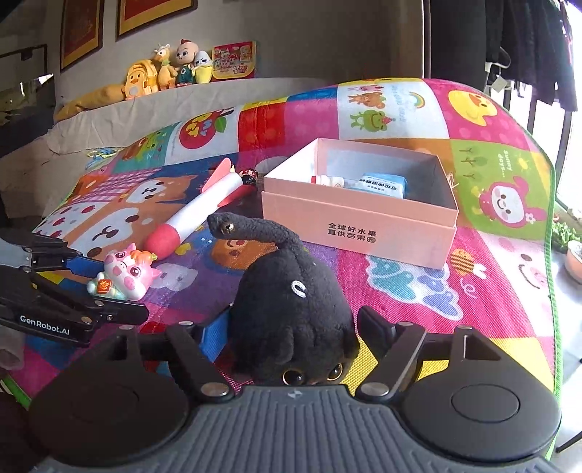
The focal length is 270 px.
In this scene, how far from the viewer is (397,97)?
1.446 feet

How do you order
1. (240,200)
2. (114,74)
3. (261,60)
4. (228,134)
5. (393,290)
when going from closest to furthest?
1. (393,290)
2. (240,200)
3. (228,134)
4. (261,60)
5. (114,74)

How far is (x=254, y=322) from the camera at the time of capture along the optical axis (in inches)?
4.49

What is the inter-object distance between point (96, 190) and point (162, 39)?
4.291 ft

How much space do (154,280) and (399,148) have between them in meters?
0.379

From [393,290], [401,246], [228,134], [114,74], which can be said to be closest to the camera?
[393,290]

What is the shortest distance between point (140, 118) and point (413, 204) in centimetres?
153.8

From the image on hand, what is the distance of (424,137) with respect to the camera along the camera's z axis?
413 millimetres

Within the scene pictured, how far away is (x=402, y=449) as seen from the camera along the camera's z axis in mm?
37

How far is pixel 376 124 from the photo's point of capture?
17.17 inches

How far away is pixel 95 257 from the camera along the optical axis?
0.269 meters

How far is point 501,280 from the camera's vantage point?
237mm

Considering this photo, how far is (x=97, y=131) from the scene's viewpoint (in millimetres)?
1318

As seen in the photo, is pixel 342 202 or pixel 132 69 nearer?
pixel 342 202

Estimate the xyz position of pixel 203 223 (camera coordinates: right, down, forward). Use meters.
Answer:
(-0.116, -0.027, 0.332)

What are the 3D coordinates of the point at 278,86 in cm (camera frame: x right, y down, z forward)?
(-6.9, -67.3, 101.3)

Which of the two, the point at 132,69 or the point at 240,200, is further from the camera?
the point at 132,69

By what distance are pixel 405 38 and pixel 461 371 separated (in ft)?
2.931

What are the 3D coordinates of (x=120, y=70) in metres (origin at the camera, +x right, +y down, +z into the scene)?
(-1.176, -1.179, 1.268)

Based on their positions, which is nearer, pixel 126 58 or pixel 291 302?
pixel 291 302

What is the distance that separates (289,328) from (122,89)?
6.244 ft

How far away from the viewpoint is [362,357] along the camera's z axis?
0.175m

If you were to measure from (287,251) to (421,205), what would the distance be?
15.5 centimetres
